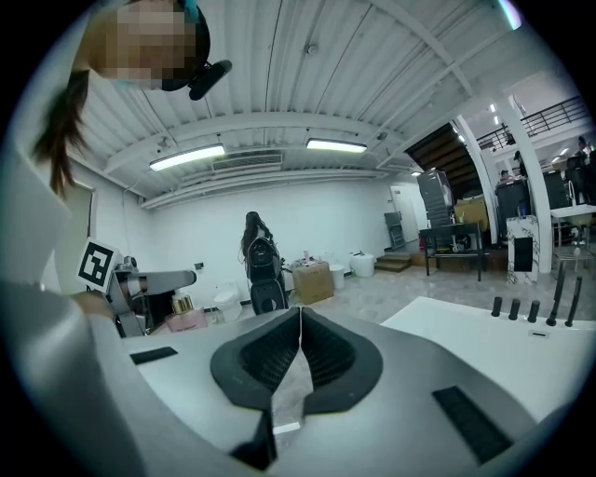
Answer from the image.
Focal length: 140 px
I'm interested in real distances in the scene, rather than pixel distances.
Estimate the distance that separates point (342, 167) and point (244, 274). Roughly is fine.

3.4 m.

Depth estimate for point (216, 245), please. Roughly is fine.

2.7 m.

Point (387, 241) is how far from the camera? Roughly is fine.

3.9 m.

